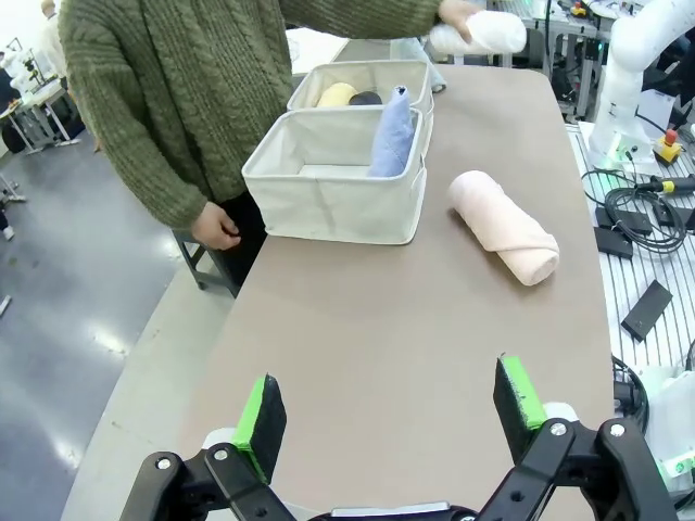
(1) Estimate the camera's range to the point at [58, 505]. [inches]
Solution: 46.7 inches
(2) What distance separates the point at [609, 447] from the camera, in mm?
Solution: 76 millimetres
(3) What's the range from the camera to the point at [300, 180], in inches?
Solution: 23.5 inches
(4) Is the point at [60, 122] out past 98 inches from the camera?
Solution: Yes
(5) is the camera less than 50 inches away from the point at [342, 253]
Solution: Yes
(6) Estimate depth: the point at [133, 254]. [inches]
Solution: 83.7 inches
